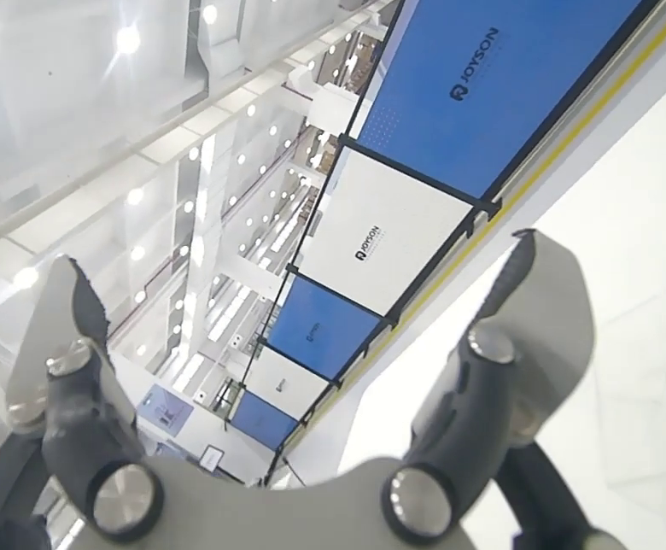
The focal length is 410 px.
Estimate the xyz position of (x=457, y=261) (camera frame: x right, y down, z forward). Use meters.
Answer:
(0.813, -0.116, 2.687)

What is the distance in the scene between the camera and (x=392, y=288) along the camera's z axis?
10.519 ft

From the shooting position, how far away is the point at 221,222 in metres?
7.514

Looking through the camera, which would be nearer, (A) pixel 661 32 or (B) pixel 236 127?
(A) pixel 661 32

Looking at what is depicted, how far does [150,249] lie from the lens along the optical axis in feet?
22.505

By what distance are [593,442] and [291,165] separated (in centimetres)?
791.1

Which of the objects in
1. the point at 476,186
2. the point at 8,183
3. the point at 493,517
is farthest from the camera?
the point at 8,183

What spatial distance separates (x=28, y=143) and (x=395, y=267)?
5.247 m

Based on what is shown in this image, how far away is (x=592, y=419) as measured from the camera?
0.287m

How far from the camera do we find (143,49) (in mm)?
5541

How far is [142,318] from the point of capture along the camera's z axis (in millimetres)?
7210

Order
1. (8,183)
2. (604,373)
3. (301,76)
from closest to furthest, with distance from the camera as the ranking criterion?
(604,373) < (8,183) < (301,76)

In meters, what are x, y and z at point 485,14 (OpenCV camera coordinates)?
(0.750, -1.304, 1.887)

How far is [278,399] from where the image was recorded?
493.7 centimetres

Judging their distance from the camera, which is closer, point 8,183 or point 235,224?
point 8,183

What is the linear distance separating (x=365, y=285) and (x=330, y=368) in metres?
1.283

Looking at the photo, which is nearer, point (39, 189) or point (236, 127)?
point (39, 189)

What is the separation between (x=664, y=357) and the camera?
0.259 meters

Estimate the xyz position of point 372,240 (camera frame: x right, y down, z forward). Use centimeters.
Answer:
(29.3, -28.9, 295.5)

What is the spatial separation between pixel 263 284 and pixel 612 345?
734.2 cm

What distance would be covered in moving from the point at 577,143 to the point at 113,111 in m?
6.282

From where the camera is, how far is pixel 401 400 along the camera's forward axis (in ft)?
2.101

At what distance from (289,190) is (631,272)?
25.570ft
